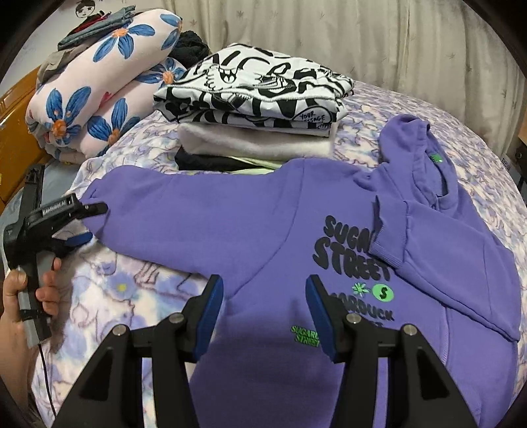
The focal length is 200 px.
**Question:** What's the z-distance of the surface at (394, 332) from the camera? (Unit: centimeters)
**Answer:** roughly 6.6 centimeters

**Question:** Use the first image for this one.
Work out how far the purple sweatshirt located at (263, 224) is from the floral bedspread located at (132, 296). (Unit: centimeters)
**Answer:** roughly 17.5 centimeters

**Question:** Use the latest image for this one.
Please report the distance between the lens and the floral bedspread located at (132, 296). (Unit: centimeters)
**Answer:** roughly 18.2 centimeters

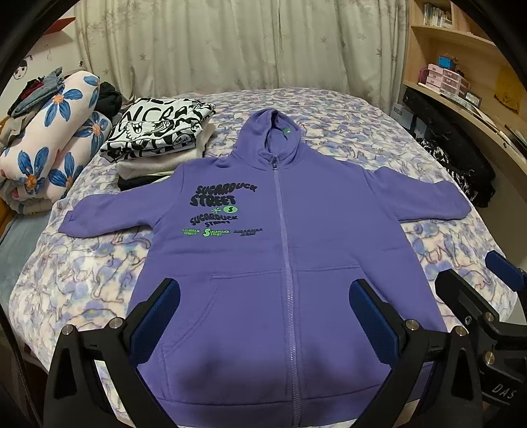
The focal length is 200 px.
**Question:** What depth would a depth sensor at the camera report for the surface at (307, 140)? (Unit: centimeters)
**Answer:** roughly 59.6 centimeters

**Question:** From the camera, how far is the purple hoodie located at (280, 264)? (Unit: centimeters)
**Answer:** roughly 31.1 centimeters

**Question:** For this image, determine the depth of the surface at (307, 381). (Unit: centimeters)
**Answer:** roughly 18.3 centimeters

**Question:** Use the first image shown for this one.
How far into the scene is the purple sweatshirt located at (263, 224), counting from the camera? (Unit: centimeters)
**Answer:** roughly 22.8 centimeters

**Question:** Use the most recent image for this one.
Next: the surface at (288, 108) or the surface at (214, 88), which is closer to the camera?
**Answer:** the surface at (288, 108)

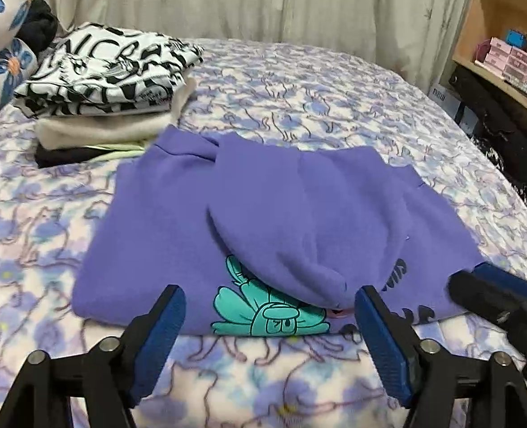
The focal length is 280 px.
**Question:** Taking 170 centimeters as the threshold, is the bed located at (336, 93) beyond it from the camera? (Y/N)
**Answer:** N

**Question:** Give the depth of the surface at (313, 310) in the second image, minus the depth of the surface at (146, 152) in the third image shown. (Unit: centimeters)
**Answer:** -9.5 centimeters

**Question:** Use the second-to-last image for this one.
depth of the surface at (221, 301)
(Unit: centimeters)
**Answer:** roughly 26.6 centimeters

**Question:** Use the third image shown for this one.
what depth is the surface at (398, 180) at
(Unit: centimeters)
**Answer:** roughly 42.5 centimeters

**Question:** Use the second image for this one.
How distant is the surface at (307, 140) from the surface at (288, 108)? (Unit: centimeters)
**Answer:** roughly 33.0 centimeters

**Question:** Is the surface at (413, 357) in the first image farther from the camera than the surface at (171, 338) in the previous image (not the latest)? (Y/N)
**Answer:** N

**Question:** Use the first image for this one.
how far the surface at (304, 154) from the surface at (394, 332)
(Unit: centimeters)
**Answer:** roughly 25.4 centimeters

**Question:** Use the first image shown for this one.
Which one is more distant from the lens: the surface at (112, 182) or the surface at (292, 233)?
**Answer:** the surface at (112, 182)

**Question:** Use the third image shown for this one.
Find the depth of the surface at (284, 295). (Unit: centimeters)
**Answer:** roughly 24.3 centimeters

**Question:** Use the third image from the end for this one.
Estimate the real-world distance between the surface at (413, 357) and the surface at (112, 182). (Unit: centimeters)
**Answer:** roughly 41.2 centimeters

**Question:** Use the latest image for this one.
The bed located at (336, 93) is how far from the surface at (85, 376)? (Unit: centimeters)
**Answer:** roughly 79.7 centimeters

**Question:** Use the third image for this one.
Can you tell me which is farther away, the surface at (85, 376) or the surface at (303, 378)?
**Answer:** the surface at (303, 378)

